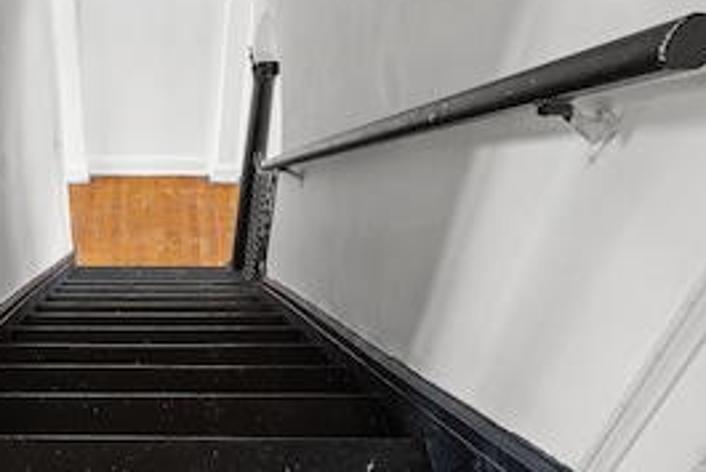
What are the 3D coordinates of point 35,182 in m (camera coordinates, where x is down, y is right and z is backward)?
(-0.23, -1.43, -3.42)

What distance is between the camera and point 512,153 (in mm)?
1277

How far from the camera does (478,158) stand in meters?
1.42

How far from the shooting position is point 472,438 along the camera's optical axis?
141 cm

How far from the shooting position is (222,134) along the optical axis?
6082 mm

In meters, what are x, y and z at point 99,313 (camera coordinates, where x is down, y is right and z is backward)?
(0.33, -1.05, -3.23)

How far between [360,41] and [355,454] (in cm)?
112

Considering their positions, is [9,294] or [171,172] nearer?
[9,294]

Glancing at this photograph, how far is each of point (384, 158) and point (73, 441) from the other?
99 cm

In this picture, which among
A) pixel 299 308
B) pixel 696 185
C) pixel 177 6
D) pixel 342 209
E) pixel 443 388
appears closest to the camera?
pixel 696 185

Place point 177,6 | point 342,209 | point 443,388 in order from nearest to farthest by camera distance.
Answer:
point 443,388, point 342,209, point 177,6

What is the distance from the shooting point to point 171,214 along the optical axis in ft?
20.0

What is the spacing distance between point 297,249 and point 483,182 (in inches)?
80.6

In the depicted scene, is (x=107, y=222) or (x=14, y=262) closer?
(x=14, y=262)

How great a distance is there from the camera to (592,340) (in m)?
1.07

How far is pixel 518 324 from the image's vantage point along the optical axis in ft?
4.16

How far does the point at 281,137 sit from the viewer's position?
403 cm

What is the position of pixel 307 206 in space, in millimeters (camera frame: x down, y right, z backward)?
(-117, -188, -3148)

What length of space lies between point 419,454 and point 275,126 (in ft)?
10.3

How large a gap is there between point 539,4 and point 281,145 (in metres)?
2.92

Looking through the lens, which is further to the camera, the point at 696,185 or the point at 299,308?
the point at 299,308

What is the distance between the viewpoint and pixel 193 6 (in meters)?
5.42

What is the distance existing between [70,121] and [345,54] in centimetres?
387
